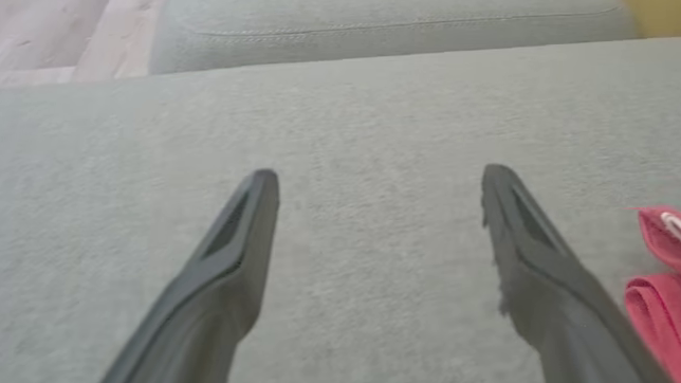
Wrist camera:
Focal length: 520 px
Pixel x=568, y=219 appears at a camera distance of 8.8in.
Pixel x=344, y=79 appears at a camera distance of 13.7in.
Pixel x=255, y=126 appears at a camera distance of 11.6in.
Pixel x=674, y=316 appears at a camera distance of 7.0in.
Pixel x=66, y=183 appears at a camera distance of 10.2in.
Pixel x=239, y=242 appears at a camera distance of 3.4in.
